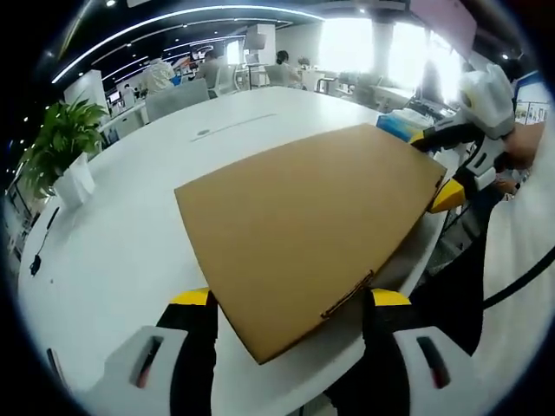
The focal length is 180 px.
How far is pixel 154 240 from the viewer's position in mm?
219

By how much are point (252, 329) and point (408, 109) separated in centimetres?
42.4

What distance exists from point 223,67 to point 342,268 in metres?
2.822

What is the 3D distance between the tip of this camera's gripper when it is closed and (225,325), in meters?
0.091

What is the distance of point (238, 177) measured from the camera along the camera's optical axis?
15.4cm

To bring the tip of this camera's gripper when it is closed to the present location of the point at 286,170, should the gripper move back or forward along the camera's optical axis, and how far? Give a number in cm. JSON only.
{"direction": "forward", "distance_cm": 3.6}

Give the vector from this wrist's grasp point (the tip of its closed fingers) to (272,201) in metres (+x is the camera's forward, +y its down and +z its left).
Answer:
(0.010, -0.058, 0.008)

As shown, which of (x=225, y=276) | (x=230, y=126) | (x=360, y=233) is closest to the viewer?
(x=225, y=276)

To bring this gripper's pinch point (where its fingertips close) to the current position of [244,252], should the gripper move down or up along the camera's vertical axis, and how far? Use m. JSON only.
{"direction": "up", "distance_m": 0.026}

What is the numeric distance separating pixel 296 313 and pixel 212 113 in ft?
2.573

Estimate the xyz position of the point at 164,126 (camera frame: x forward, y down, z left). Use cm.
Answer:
(60.4, -36.8, 53.4)

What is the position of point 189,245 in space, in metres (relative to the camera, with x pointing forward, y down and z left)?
(0.216, 0.045, 0.129)

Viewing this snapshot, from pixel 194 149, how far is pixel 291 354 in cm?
46.2

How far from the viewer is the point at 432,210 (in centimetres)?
15.3

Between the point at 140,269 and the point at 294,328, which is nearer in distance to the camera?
the point at 294,328

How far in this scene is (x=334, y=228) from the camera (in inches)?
4.69

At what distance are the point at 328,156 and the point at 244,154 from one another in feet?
0.775

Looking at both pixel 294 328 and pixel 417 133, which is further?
pixel 417 133

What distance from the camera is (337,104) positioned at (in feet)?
2.238

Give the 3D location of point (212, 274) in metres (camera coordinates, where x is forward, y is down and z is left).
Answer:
(0.096, 0.036, 0.043)

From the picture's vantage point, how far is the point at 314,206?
0.131 meters

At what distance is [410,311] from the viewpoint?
2.73 inches

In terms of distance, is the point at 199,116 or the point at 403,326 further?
the point at 199,116

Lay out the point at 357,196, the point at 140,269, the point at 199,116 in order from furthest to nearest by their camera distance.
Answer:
the point at 199,116 → the point at 140,269 → the point at 357,196

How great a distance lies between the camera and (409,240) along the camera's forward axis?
21.7 cm

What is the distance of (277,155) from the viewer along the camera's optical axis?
7.00 inches

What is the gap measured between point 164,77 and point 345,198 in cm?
264.3
